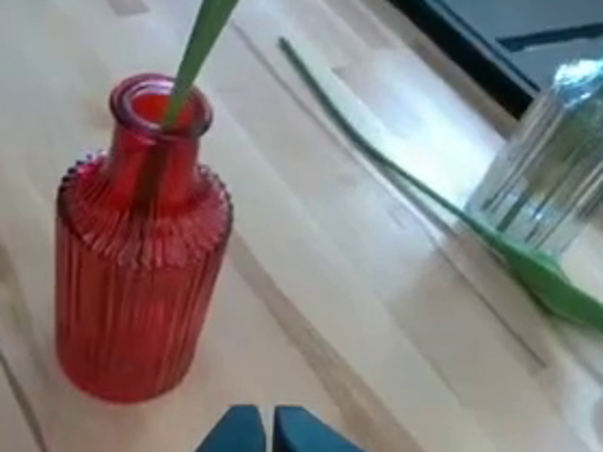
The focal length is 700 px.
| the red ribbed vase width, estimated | 5.6cm |
